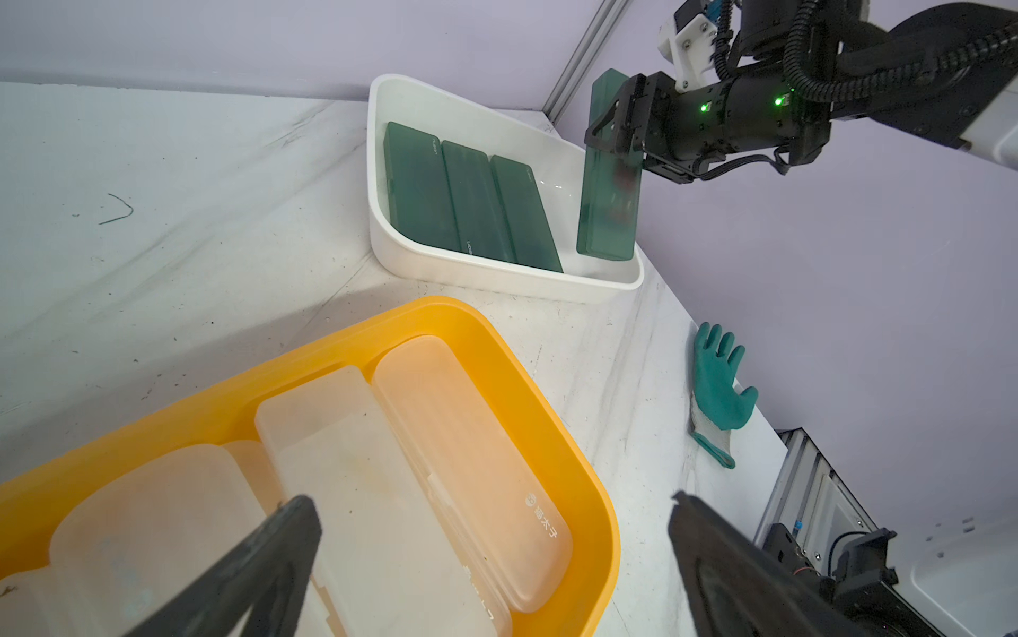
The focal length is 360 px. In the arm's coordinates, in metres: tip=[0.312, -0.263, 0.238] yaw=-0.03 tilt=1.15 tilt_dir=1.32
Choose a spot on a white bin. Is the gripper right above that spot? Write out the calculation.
White bin: at (496, 283)
Where the gripper would land: (378, 559)
Error right in the picture ≈ 0.081 m
Error up in the picture ≈ 0.245 m
Picture right, in the arm's axes = (cos(yaw), sin(yaw)) = (cos(-0.03), sin(-0.03)) = (1.000, -0.030)
Picture up, in the arm's axes = (-sin(yaw), cos(yaw)) = (0.030, 1.000)
Move = error right · picture right + error up · picture up = 0.081 · (1.000, -0.030) + 0.245 · (0.030, 1.000) = (0.088, 0.243) m
Target = tip + move = (0.312, -0.263) + (0.088, 0.243) = (0.400, -0.020) m
Length of the move = √(0.088² + 0.243²) = 0.258 m
Lined up (within 0.02 m)? 0.258 ≥ 0.02, so no
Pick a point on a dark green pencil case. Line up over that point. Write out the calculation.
Dark green pencil case: at (609, 214)
Where the gripper would land: (378, 559)
Error right in the picture ≈ 0.185 m
Error up in the picture ≈ 0.316 m
Picture right, in the arm's axes = (cos(yaw), sin(yaw)) = (cos(-0.03), sin(-0.03)) = (1.000, -0.030)
Picture up, in the arm's axes = (-sin(yaw), cos(yaw)) = (0.030, 1.000)
Move = error right · picture right + error up · picture up = 0.185 · (1.000, -0.030) + 0.316 · (0.030, 1.000) = (0.194, 0.310) m
Target = tip + move = (0.312, -0.263) + (0.194, 0.310) = (0.506, 0.047) m
Length of the move = √(0.194² + 0.310²) = 0.366 m
Already lined up (within 0.02 m)? 0.366 ≥ 0.02, so no
